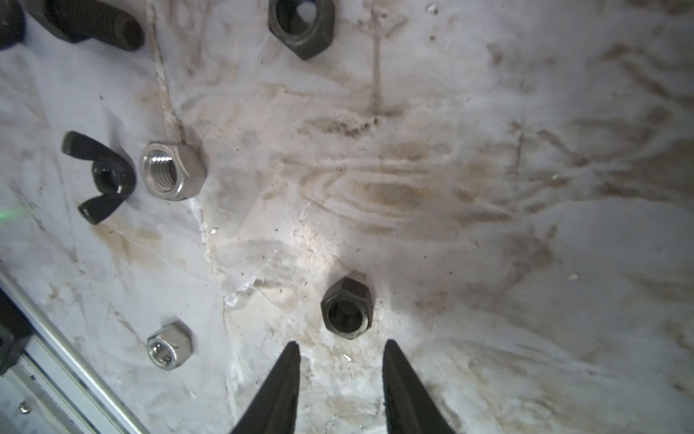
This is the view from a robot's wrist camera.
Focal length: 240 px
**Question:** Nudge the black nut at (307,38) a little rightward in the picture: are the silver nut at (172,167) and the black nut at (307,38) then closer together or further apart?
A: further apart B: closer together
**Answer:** A

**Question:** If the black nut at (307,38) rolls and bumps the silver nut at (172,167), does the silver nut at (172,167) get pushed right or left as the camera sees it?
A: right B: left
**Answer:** B

